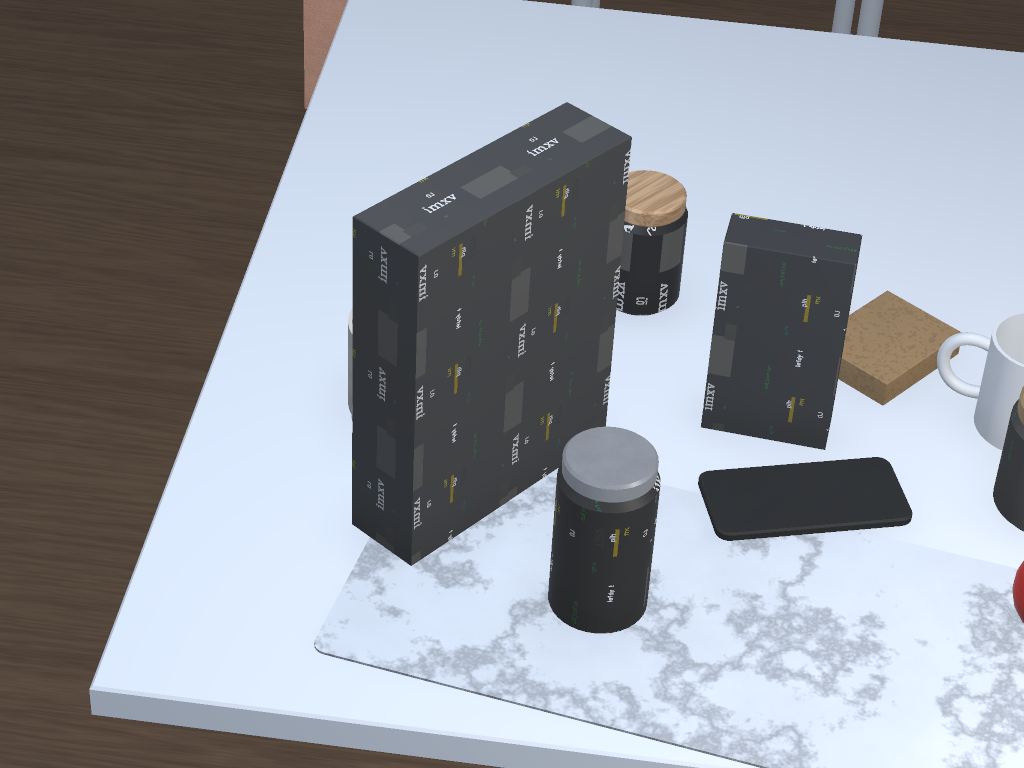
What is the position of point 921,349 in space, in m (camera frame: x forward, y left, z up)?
(1.840, -0.321, 0.027)

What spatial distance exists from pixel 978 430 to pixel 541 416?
1.163ft

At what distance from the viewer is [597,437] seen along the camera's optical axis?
5.114 feet

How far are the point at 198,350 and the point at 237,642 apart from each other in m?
1.413

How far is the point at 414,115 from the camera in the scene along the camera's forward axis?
2114 millimetres

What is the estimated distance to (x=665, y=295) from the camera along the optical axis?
188.3 centimetres

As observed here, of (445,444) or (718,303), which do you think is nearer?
(445,444)

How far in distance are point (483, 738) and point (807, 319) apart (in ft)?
1.317

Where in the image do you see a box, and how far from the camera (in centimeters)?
[483, 326], 157.6 centimeters

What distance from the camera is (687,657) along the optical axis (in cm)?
159.4

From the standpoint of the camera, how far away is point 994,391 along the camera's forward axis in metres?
1.764

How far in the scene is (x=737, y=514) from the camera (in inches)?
66.84

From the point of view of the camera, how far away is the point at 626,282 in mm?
1870

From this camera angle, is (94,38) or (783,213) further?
(94,38)

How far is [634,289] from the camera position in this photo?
187.2 cm

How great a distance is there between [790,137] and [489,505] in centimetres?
58.7

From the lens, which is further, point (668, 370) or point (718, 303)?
point (668, 370)

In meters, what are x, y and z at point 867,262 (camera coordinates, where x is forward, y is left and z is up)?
(1.967, -0.298, 0.102)
